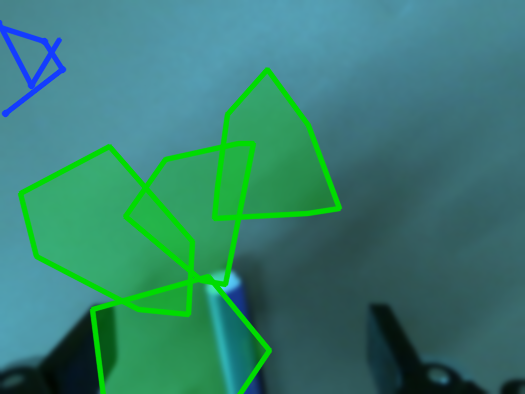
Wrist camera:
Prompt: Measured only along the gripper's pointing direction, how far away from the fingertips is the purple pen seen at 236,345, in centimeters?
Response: around 0.6 centimetres

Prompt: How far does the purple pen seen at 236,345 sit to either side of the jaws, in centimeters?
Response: left: 0.3 centimetres

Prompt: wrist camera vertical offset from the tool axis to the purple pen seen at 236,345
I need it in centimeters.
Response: down: 1.6 centimetres

